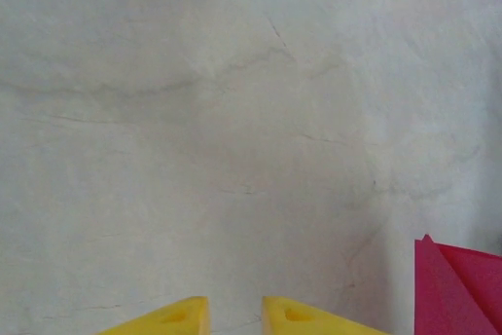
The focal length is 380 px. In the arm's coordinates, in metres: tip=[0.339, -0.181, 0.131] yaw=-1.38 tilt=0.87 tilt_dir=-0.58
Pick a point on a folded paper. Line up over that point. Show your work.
Folded paper: at (471, 317)
Where the gripper would land: (82, 272)
Gap right in the picture ≈ 0.224 m
Gap up in the picture ≈ -0.041 m
Picture right, in the arm's axes = (cos(yaw), sin(yaw)) = (cos(-1.38), sin(-1.38)) = (0.190, -0.982)
Picture up, in the arm's axes = (-sin(yaw), cos(yaw)) = (0.982, 0.190)
Move = gap right · picture right + gap up · picture up = 0.224 · (0.190, -0.982) + (-0.041) · (0.982, 0.190) = (0.002, -0.228) m
New position = tip + move = (0.339, -0.181) + (0.002, -0.228) = (0.341, -0.409) m
Length of the move = √(0.002² + (-0.228)²) = 0.228 m
Lined up before moving (within 0.02 m)? 0.228 ≥ 0.02, so no
